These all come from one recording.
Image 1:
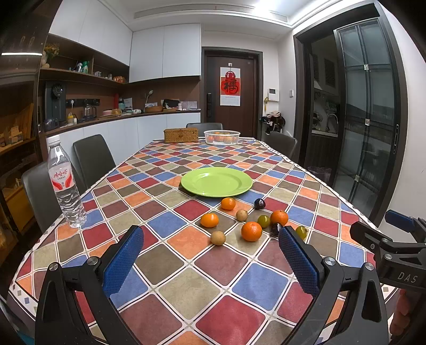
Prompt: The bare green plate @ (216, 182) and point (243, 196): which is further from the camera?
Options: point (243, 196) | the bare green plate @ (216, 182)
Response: the bare green plate @ (216, 182)

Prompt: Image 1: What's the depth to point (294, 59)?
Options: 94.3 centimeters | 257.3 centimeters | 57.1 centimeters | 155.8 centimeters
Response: 155.8 centimeters

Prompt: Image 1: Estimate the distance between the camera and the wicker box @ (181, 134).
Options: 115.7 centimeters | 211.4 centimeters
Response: 115.7 centimeters

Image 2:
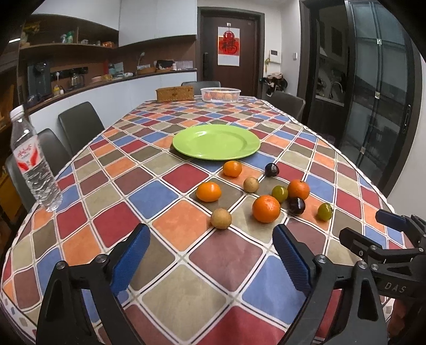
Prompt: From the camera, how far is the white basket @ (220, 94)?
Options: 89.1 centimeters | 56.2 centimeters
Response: 89.1 centimeters

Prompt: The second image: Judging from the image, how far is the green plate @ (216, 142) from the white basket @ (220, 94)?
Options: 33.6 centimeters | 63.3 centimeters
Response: 63.3 centimeters

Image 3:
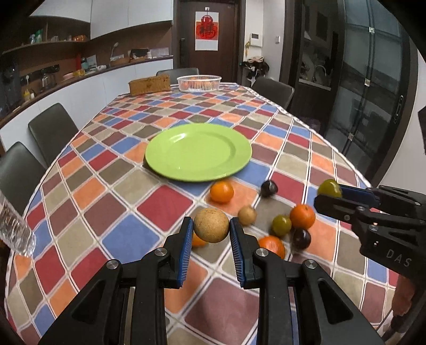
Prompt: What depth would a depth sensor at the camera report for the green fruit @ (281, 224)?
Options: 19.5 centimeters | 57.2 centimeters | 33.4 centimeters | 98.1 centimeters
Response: 19.5 centimeters

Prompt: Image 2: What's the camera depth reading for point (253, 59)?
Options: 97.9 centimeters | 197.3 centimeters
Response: 197.3 centimeters

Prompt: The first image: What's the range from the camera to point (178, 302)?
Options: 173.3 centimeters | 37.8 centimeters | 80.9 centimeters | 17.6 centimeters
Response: 17.6 centimeters

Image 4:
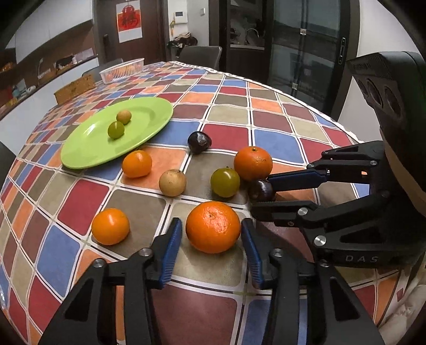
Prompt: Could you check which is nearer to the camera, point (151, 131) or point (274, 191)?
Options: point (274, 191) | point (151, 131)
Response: point (274, 191)

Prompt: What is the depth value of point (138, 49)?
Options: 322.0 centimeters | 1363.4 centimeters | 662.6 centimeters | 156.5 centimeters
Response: 156.5 centimeters

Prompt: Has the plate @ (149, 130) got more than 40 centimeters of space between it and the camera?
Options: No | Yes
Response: No

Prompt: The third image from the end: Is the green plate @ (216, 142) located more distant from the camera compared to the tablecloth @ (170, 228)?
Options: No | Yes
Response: Yes

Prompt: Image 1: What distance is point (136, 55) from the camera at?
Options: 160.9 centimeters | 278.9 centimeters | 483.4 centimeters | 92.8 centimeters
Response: 160.9 centimeters

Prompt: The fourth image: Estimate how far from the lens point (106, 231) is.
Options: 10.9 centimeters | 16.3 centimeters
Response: 10.9 centimeters

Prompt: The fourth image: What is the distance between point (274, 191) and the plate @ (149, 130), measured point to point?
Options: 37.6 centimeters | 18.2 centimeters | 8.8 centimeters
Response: 18.2 centimeters

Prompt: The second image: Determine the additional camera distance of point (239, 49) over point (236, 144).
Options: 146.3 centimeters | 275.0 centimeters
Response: 146.3 centimeters

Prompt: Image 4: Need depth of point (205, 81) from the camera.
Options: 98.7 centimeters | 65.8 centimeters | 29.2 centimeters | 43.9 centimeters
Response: 43.9 centimeters

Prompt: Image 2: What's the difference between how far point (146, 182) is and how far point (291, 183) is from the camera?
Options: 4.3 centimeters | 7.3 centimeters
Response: 4.3 centimeters

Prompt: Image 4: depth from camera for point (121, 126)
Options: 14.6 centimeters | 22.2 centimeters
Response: 22.2 centimeters

